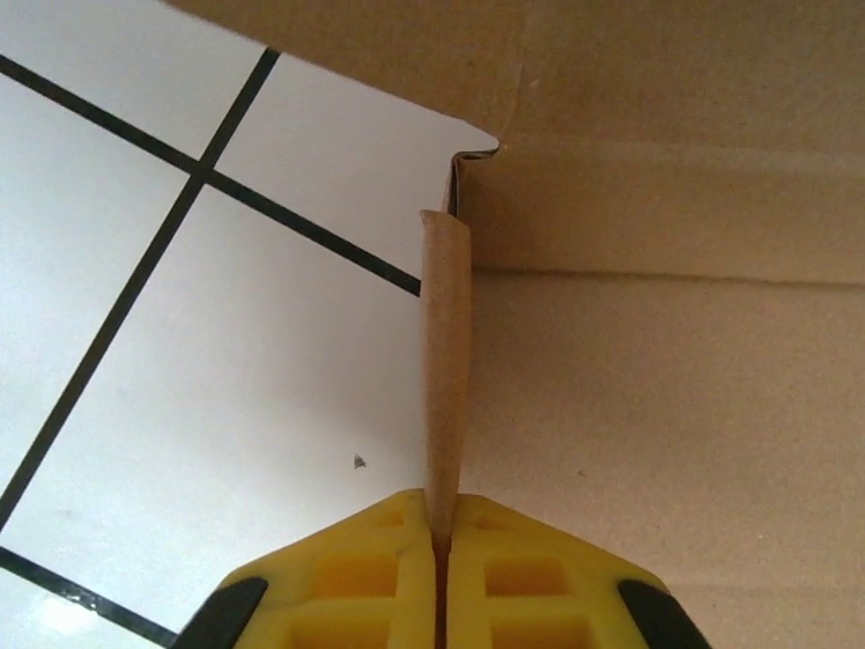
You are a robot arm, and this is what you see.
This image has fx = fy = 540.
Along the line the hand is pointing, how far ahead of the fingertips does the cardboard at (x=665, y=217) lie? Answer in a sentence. To be level with the cardboard at (x=665, y=217), the gripper must still advance 5.5 cm.
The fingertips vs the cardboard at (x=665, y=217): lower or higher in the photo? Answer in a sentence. In the photo, the fingertips appear lower than the cardboard at (x=665, y=217).
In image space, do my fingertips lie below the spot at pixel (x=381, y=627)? No.
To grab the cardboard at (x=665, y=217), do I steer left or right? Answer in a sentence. Relative to the end effector, the cardboard at (x=665, y=217) falls on the right.
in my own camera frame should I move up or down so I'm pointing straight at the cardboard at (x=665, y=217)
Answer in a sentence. To aim directly at the cardboard at (x=665, y=217), the end effector must shift, in its own camera frame, up.
